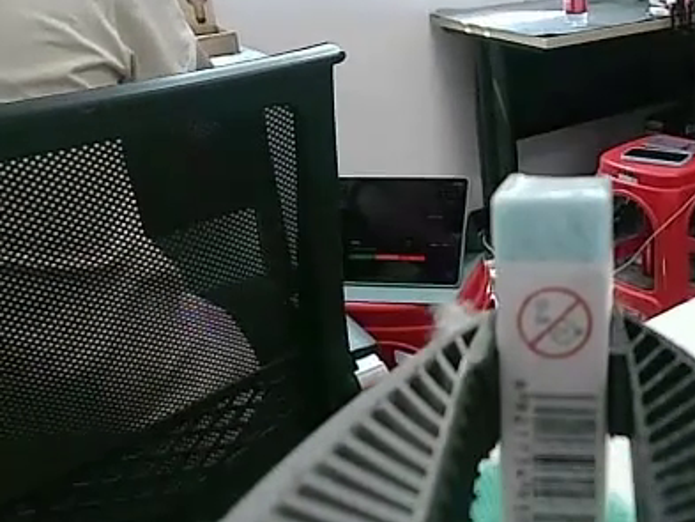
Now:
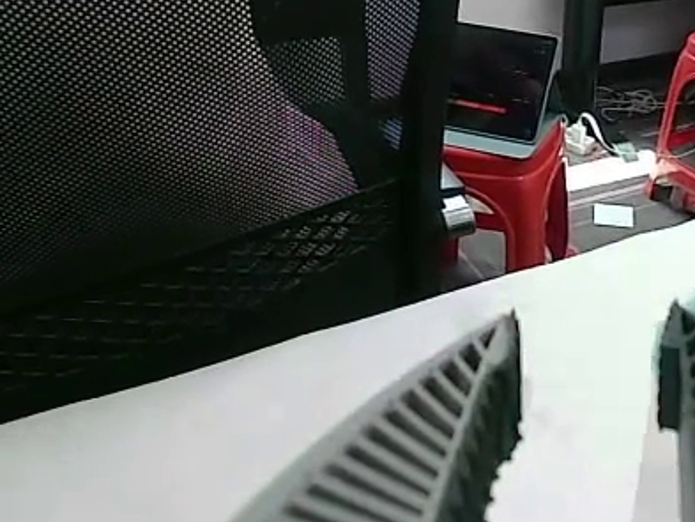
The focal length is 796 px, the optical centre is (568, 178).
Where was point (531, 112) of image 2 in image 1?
[451, 255]
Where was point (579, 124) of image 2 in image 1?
hidden
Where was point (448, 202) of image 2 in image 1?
[361, 363]
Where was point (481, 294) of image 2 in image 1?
hidden
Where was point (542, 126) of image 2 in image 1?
[463, 267]
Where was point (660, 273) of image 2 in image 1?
hidden
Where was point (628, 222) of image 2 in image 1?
hidden
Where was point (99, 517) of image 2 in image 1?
out of view
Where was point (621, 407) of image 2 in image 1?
out of view
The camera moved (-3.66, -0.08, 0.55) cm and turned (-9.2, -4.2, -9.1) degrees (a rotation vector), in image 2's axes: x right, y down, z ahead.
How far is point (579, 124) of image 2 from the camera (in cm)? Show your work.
In image 1: hidden, so can't triangulate
Depth by eye ≈ 248.2 cm
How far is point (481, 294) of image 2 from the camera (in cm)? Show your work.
In image 1: hidden, so can't triangulate
Depth by eye ≈ 51.2 cm
